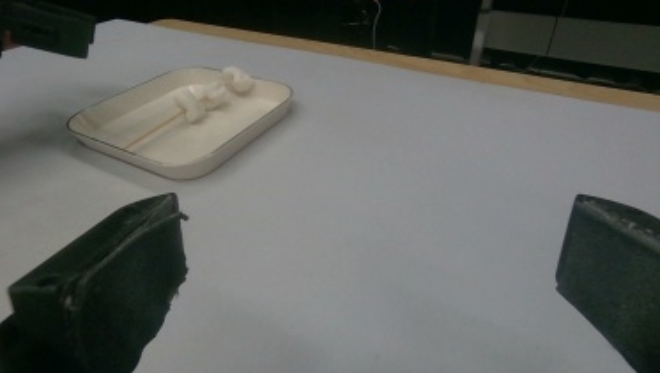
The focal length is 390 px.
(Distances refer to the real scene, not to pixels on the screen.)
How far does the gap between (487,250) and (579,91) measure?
0.293 meters

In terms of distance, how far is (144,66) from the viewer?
1.529 ft

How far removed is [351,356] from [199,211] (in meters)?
0.137

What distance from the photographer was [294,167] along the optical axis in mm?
287

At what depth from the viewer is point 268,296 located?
0.646 feet

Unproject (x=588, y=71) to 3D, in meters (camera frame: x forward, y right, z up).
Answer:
(1.501, 1.016, 0.453)

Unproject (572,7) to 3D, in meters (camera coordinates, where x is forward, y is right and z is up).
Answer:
(1.405, 0.892, 0.659)

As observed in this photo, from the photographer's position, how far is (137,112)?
1.190ft

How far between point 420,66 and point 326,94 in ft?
0.548

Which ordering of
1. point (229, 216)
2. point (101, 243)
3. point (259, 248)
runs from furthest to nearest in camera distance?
point (229, 216) > point (259, 248) > point (101, 243)

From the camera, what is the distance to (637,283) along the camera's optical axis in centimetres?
6.9

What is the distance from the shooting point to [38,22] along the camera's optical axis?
0.263m

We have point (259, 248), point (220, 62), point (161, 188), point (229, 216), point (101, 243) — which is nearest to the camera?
point (101, 243)

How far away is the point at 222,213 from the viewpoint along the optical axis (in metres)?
0.249

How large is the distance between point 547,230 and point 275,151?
0.197 meters

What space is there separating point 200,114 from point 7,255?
0.181 meters

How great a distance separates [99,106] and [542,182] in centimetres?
36.4

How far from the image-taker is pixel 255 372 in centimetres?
16.6

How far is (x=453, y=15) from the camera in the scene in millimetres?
1616

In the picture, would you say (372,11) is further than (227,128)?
Yes

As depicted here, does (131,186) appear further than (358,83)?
No

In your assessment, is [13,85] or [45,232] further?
[13,85]

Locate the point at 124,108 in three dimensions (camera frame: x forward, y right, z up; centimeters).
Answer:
(35.7, -19.1, 7.3)
